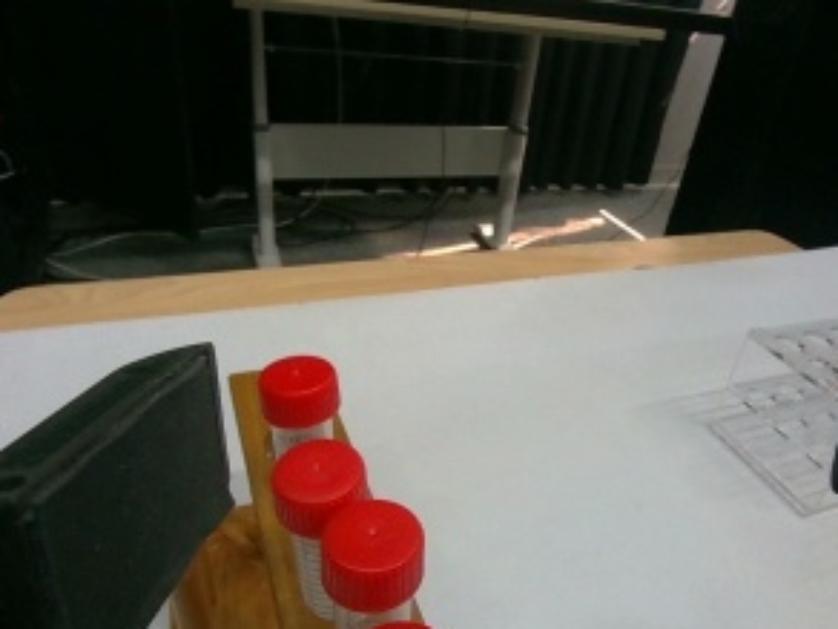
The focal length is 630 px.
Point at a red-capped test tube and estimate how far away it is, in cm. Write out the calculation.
Location: (299, 380)
Opposite edges: (262, 412), (336, 389)
Size in the image = √((336 - 262)² + (412 - 389)²) = 77 px
Actual size ≈ 2.0 cm
Distance from the camera = focal length × actual size / size in the image = 630 × 2.0 / 77 = 16.4 cm
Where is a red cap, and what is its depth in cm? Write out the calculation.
Location: (374, 532)
Opposite edges: (373, 501), (373, 610)
Size in the image = 610 - 501 = 109 px
Actual size ≈ 2.2 cm
Distance from the camera = focal length × actual size / size in the image = 630 × 2.2 / 109 = 12.7 cm
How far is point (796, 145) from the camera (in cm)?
135.2
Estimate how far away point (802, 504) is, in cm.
33.9
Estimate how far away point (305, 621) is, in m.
0.16
